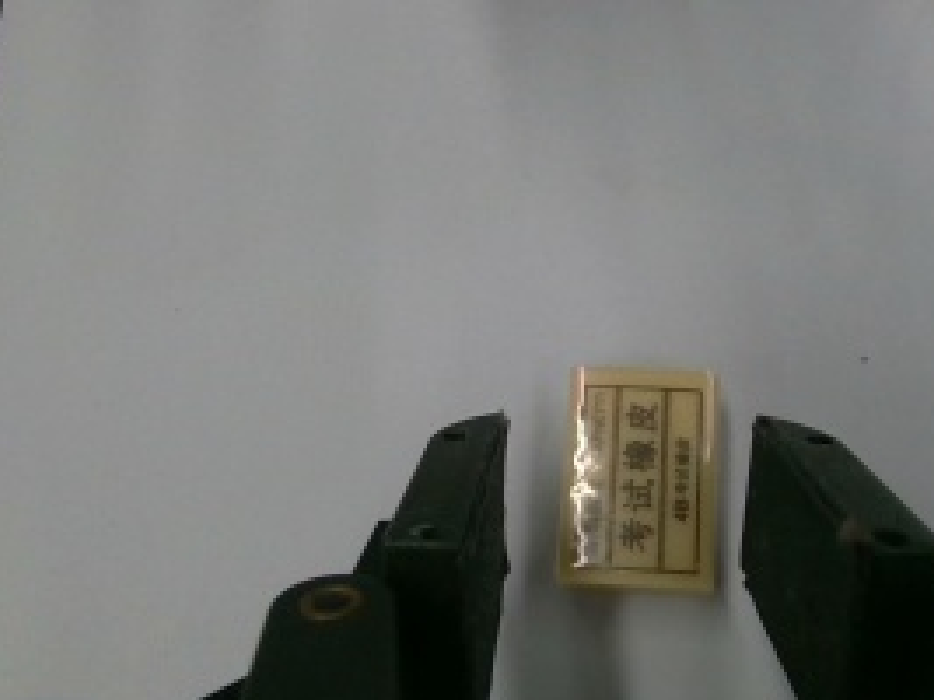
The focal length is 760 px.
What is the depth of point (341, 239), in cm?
14.1
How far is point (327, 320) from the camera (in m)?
0.136
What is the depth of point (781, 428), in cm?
9.6
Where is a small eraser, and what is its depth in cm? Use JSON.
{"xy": [638, 519], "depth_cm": 11.0}
